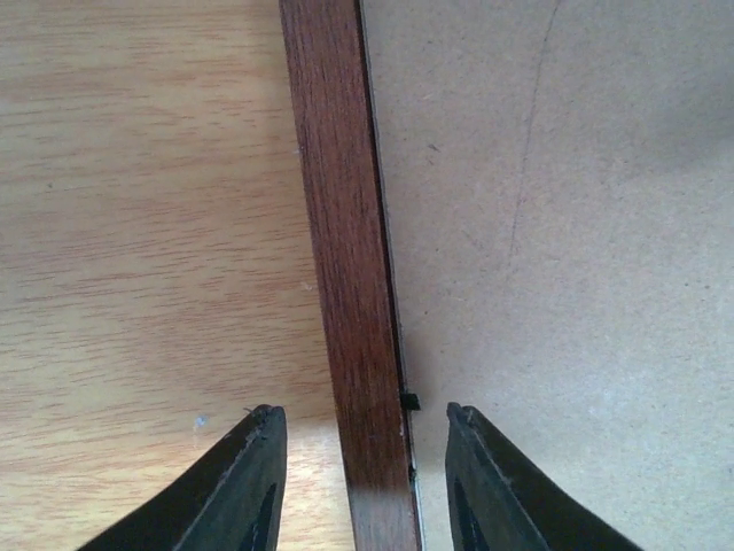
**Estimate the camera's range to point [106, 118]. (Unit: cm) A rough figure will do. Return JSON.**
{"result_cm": 11}

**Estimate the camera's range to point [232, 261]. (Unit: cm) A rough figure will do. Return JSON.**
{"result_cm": 11}

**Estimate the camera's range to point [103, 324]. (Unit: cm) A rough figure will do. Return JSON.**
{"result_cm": 12}

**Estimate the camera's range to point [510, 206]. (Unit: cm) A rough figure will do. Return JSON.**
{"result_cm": 11}

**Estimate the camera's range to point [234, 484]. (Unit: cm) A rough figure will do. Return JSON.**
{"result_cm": 6}

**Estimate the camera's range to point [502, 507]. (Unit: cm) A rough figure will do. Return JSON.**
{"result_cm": 6}

